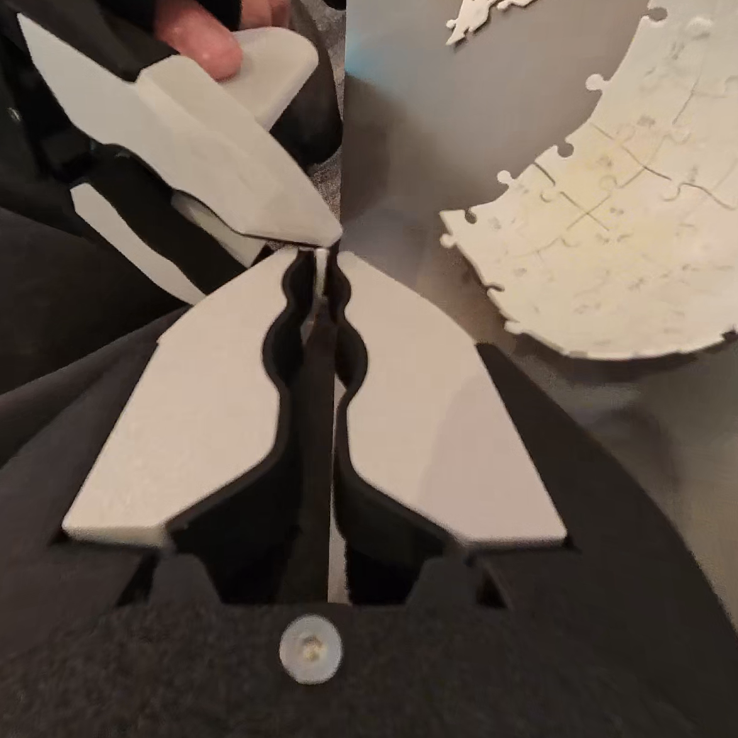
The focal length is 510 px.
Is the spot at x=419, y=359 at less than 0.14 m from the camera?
Yes.
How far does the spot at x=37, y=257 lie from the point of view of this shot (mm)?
Around 268 mm.
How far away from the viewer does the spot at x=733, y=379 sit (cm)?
Around 16.6 cm.
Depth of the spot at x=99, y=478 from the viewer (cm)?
Around 6.9 cm.
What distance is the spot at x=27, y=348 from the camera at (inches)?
Around 9.8 in.
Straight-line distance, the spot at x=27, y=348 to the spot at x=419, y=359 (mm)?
Around 246 mm.
